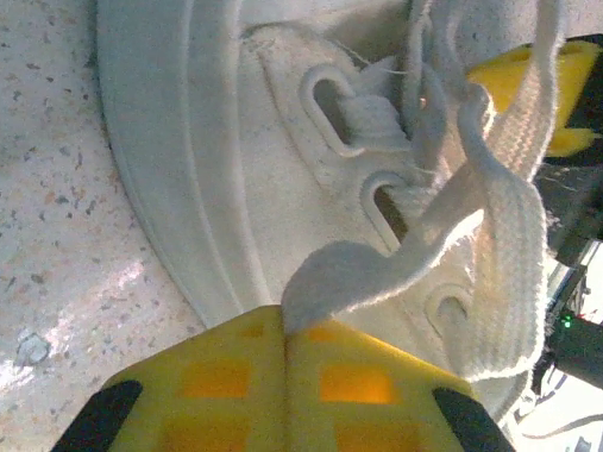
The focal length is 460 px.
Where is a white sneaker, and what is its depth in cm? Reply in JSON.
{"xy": [268, 151], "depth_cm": 10.8}
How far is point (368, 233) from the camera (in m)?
0.12
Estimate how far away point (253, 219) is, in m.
0.11
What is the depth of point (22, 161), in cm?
11.2
